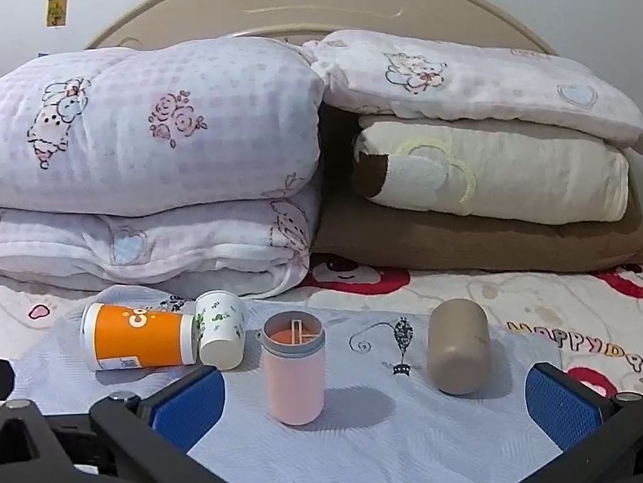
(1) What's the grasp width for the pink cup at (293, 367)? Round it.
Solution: Roughly 6cm.
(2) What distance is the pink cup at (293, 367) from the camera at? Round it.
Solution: Roughly 44cm.
